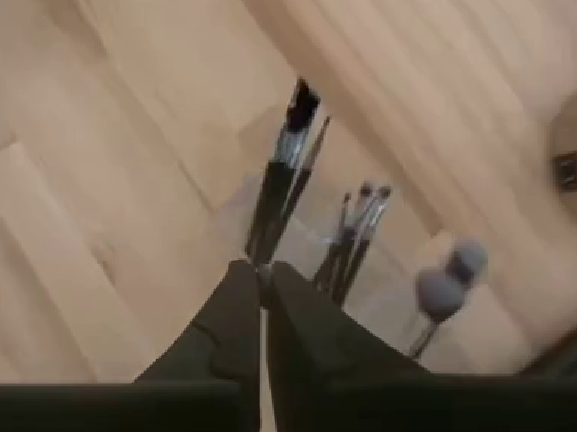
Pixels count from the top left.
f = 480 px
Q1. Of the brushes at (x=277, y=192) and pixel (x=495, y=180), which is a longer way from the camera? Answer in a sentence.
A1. As for the brushes at (x=277, y=192) and pixel (x=495, y=180), the farther away is pixel (x=495, y=180).

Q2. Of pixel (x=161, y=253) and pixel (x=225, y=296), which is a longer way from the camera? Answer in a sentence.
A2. As for pixel (x=161, y=253) and pixel (x=225, y=296), the farther away is pixel (x=161, y=253).

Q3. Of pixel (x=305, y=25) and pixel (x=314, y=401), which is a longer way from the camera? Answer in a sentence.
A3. As for pixel (x=305, y=25) and pixel (x=314, y=401), the farther away is pixel (x=305, y=25).

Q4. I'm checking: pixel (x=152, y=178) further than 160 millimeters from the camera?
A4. Yes

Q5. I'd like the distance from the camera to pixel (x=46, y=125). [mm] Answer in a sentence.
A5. The camera sees pixel (x=46, y=125) at a depth of 339 millimeters.

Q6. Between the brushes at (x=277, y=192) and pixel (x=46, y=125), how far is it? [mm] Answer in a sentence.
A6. The direct distance between pixel (x=46, y=125) and the brushes at (x=277, y=192) works out to 186 millimeters.

